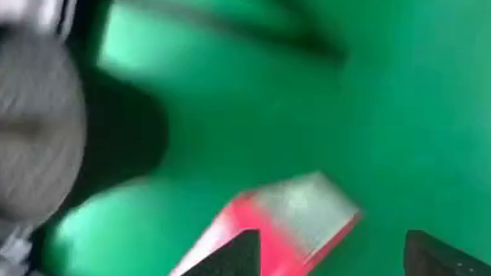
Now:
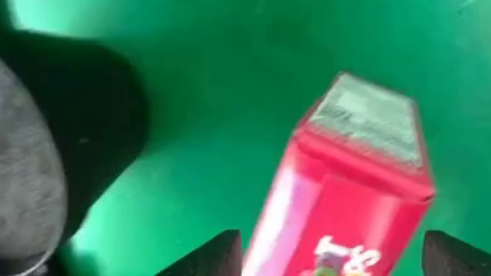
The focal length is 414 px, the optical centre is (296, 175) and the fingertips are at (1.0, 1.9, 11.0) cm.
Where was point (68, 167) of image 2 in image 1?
[86, 164]
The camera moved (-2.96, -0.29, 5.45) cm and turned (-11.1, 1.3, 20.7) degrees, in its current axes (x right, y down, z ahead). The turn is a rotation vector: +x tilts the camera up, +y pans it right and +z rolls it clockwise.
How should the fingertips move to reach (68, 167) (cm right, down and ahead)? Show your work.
In image 1: (86, 164)
Lens distortion: small
With the camera's turn undone = (86, 164) rotated by (11.1, -1.3, -20.7) degrees = (68, 163)
Disparity in y = 163 − 167 = -4 px, too small to triangulate
Estimated depth ≈ 17.1 cm
Right of the camera = (x − centre x) × depth ÷ focal length = (68 − 296) × 17.1 ÷ 414 = -9.4 cm
Down from the camera = (y − centre y) × depth ÷ focal length = (167 − 175) × 17.1 ÷ 414 = -0.3 cm
Offset = (right, down, depth) − fingertips = (-9.4, -0.3, 17.1) − (1.0, 1.9, 11.0) = (-10.4, -2.2, 6.1) cm
Would the fingertips close on that exact spot? no
